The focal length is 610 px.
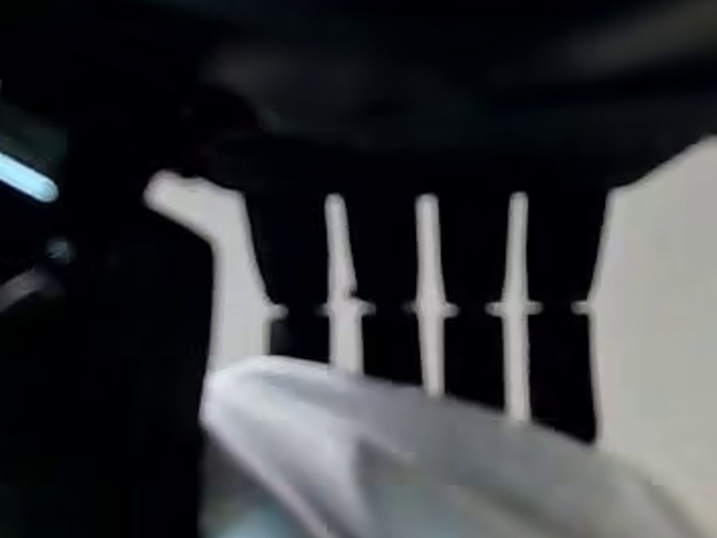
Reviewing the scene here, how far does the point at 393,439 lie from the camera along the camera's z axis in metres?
0.086

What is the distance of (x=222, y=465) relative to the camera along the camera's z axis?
0.081 metres

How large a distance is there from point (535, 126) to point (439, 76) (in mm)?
13

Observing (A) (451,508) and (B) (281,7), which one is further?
(A) (451,508)

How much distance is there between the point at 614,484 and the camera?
8.4 cm

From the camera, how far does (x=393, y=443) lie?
8.6 cm

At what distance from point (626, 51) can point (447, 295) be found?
56 millimetres

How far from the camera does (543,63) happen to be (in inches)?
2.10

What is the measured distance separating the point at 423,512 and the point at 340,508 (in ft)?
0.035

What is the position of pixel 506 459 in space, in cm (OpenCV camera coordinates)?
(2.2, 2.8, 8.5)

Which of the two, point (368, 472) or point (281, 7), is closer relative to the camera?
point (281, 7)

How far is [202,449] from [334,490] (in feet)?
0.060

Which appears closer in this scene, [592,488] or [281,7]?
[281,7]

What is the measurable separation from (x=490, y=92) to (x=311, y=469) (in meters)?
0.053

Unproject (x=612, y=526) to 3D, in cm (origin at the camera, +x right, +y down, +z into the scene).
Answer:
(3.6, 3.7, 7.9)

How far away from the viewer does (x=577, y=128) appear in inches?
2.46

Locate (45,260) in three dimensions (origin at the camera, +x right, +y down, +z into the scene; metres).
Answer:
(-0.028, 0.000, 0.061)

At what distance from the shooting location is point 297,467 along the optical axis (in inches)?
3.23

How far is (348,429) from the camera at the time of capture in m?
0.087

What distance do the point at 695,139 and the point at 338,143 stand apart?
0.039 m

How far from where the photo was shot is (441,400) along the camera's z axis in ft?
0.311
